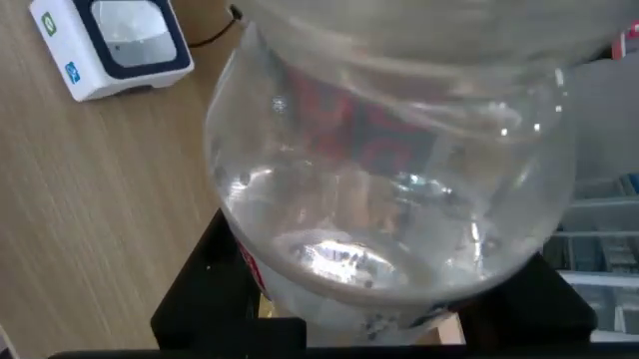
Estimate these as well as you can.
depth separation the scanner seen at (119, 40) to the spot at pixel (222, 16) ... 0.17m
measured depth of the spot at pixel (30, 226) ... 0.30m
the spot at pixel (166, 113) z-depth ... 0.41m
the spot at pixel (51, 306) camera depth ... 0.31m
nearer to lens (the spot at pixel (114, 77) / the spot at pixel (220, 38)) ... The spot at pixel (114, 77)
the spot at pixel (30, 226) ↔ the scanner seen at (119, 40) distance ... 0.19m
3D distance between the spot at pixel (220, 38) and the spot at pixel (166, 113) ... 0.15m
